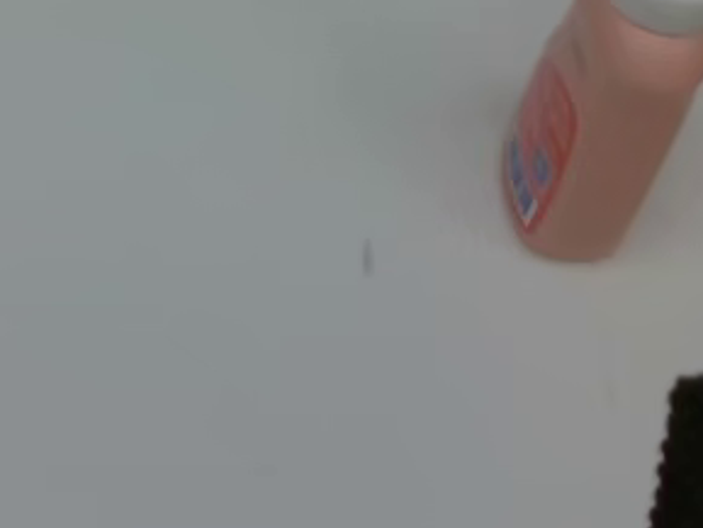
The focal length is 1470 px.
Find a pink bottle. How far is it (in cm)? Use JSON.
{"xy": [623, 64], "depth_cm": 34.2}
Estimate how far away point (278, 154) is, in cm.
43.4
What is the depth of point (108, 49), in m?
0.46
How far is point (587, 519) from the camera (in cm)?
36.8
